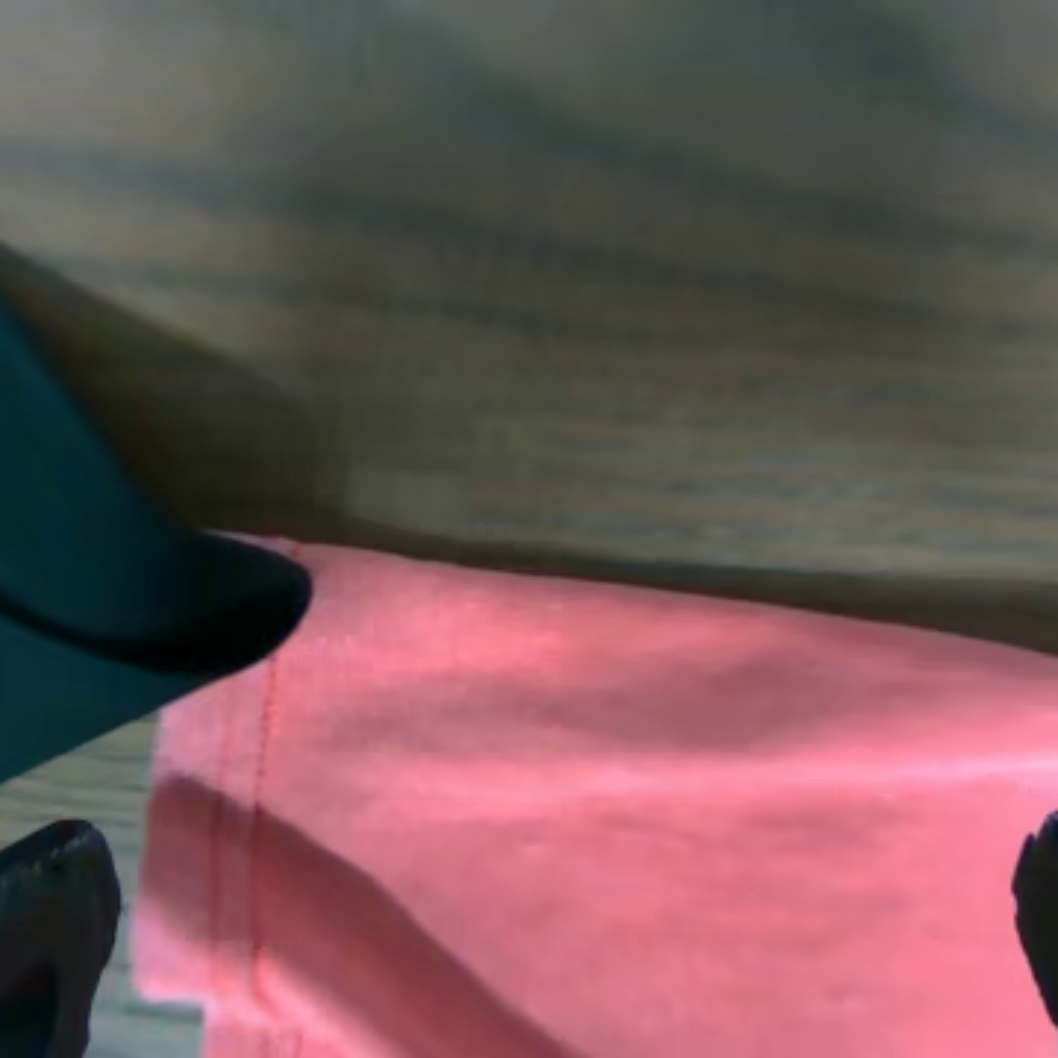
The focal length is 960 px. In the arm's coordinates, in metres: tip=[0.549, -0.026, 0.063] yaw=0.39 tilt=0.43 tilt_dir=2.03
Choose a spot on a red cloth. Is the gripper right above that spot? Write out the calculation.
Red cloth: pixel (571, 818)
Spot straight below the gripper: (573, 714)
Offset right in the image ≈ -0.001 m
Offset up in the image ≈ -0.018 m
Image right, in the arm's axes = (cos(yaw), sin(yaw)) = (cos(0.39), sin(0.39)) = (0.925, 0.380)
Image up, in the arm's axes = (-sin(yaw), cos(yaw)) = (-0.380, 0.925)
Move = offset right · image right + offset up · image up = -0.001 · (0.925, 0.380) + (-0.018) · (-0.380, 0.925) = (0.006, -0.017) m
Target = tip + move = (0.549, -0.026) + (0.006, -0.017) = (0.555, -0.043) m
Distance to move = √(0.006² + (-0.017)²) = 0.018 m
Lined up (within 0.02 m)? 0.018 < 0.02, so yes
